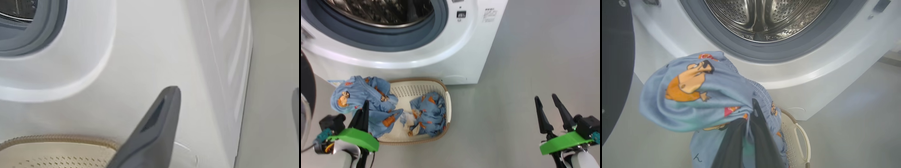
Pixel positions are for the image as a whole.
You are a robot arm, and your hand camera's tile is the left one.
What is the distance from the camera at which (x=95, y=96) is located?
17.24 inches

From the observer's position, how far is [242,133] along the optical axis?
1.843ft

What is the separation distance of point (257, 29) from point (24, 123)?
23.80 inches

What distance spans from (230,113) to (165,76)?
162 millimetres

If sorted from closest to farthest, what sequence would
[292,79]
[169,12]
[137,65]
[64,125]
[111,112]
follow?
[169,12]
[137,65]
[111,112]
[64,125]
[292,79]

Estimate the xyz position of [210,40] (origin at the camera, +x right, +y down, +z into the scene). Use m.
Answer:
(0.075, -0.053, 0.350)

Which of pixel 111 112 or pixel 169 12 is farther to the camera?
pixel 111 112

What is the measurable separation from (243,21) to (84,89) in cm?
35.0

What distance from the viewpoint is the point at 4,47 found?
0.450m

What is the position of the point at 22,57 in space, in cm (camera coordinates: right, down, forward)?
(-17.4, -4.0, 45.8)

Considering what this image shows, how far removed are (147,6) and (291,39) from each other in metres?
0.569

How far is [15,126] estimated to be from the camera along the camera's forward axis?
22.89 inches

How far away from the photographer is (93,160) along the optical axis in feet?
1.776

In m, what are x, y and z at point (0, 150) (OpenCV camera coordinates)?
(-0.245, 0.109, 0.573)

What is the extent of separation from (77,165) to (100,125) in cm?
12.0

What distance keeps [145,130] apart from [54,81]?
1.324 feet

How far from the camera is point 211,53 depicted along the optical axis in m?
0.358

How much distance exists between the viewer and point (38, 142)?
22.18 inches

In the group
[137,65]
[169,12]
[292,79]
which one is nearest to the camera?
[169,12]

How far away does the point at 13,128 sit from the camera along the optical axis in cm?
58.7

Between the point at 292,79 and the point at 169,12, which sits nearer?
the point at 169,12

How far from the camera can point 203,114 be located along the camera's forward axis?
0.387m

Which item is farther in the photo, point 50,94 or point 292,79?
point 292,79
